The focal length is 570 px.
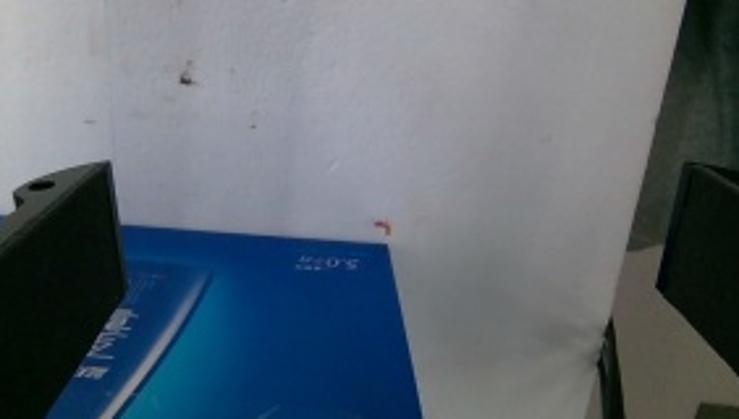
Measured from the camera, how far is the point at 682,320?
1.131 meters

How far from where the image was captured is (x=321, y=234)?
32.8 cm

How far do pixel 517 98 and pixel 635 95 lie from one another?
0.065m

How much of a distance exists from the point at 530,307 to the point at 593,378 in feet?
0.229

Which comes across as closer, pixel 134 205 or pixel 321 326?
pixel 321 326

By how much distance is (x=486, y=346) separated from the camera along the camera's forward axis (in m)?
0.364

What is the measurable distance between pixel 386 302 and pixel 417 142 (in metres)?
0.092

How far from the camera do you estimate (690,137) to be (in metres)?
0.395

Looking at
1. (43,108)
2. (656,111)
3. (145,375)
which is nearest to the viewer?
(145,375)

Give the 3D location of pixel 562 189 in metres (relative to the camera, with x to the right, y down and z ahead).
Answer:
(0.109, -0.012, 0.329)

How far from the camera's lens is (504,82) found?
303mm

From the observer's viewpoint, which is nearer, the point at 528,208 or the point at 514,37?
the point at 514,37

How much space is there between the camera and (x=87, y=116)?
0.294 metres

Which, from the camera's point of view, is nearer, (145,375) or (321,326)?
(145,375)

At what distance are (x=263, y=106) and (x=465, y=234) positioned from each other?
0.136 m

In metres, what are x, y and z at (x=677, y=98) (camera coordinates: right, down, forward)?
(0.211, -0.077, 0.396)

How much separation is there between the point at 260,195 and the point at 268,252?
0.034 meters

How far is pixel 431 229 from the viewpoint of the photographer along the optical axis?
332 mm

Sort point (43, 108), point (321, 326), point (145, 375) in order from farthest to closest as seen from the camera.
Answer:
point (43, 108) → point (321, 326) → point (145, 375)

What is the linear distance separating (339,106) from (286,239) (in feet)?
0.268

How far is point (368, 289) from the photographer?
0.924ft

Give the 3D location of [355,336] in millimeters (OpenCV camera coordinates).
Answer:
(-6, 53, 242)

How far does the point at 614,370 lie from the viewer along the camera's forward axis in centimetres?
36.3
